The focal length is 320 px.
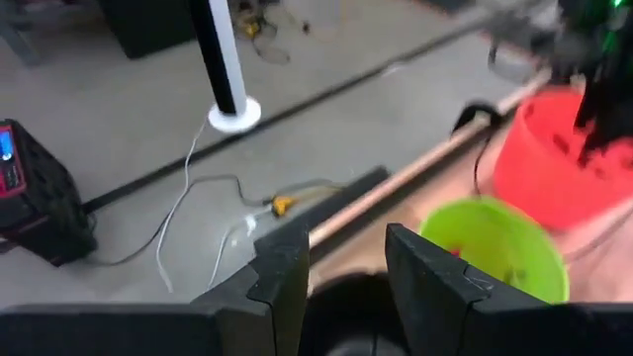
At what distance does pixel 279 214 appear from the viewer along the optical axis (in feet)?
4.74

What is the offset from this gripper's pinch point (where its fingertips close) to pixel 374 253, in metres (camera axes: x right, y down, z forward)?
(0.066, 0.081, 0.334)

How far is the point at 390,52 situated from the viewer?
89.90 inches

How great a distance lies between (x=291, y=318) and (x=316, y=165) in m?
1.57

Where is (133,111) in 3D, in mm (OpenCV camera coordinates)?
(-1122, -421, 1915)

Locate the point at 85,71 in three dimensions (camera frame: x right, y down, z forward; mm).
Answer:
(-1599, -749, 2167)

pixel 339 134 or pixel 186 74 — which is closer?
pixel 339 134

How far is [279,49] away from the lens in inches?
91.28

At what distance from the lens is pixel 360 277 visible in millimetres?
294

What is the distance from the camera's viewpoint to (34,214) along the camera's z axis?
1.07 m

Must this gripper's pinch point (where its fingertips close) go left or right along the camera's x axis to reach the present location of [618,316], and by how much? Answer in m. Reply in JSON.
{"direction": "right", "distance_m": 0.023}

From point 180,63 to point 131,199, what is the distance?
1140 mm

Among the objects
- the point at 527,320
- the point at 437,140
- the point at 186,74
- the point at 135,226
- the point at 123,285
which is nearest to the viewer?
the point at 527,320

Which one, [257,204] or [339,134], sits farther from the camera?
[339,134]

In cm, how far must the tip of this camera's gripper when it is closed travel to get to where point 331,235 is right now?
34.4

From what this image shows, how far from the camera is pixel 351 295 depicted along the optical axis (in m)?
0.31

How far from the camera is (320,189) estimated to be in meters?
1.54

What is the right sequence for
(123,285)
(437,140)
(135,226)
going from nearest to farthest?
1. (123,285)
2. (135,226)
3. (437,140)

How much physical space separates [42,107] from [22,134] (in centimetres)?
86.8

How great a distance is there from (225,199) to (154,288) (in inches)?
18.57

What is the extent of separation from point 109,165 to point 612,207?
1928 mm

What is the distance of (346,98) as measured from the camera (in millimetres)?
1973

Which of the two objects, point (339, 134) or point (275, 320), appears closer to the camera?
point (275, 320)

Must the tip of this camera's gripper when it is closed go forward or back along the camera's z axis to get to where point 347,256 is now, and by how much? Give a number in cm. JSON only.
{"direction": "forward", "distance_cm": 33.2}

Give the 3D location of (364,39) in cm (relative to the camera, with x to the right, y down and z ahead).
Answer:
(34.1, -107.3, 240.9)

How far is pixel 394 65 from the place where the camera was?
218.8 cm

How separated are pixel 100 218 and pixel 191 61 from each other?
1.27 m
